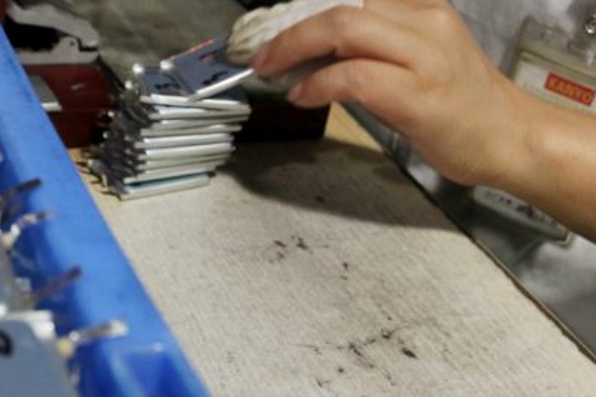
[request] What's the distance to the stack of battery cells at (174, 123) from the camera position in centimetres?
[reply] 58.3
